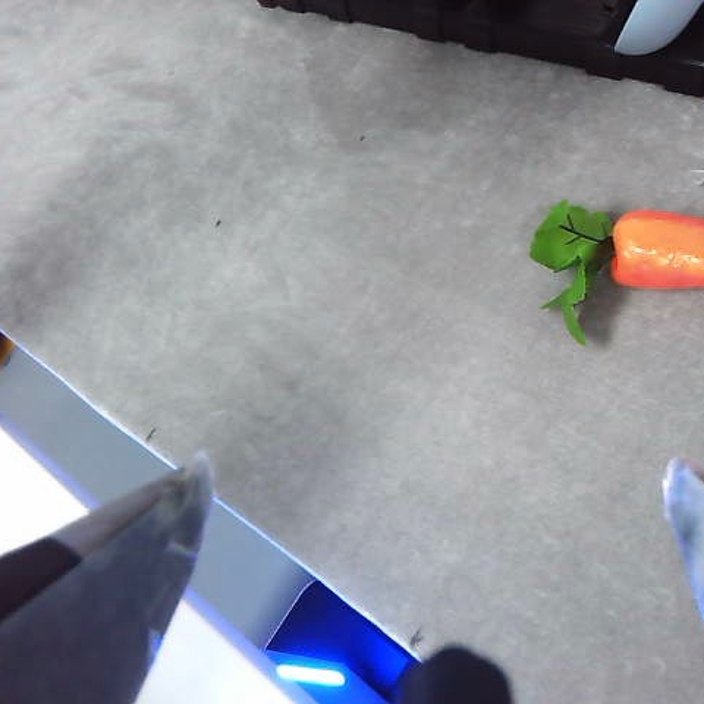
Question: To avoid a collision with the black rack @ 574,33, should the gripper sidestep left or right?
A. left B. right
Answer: A. left

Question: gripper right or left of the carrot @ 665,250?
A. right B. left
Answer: B. left

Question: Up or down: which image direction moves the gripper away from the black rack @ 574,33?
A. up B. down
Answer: B. down

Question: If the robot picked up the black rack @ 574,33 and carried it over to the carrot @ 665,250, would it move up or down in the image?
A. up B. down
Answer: B. down

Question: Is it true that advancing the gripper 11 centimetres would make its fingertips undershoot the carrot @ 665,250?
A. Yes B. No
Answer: A. Yes

